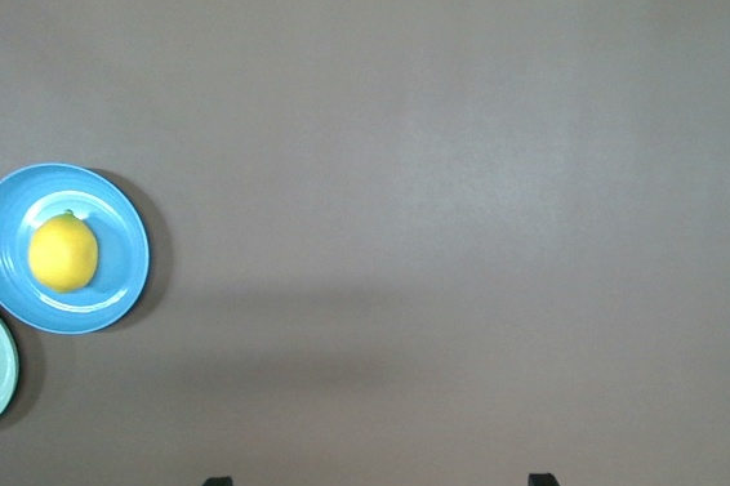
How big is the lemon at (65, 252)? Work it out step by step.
Actual size ≈ 7.5 cm
Edge pixels: (38, 280), (89, 229)
Size in the image = √((89 - 38)² + (280 - 229)²) = 72 px
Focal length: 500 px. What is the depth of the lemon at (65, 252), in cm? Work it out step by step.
Distance = focal length · actual size / size in the image = 500 · 7.5 / 72 = 52.1 cm
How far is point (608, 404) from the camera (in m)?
0.633
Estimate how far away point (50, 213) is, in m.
0.580
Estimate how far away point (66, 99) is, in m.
0.571
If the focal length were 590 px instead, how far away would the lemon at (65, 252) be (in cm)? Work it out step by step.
Distance = focal length · actual size / size in the image = 590 · 7.5 / 72 = 61.5 cm
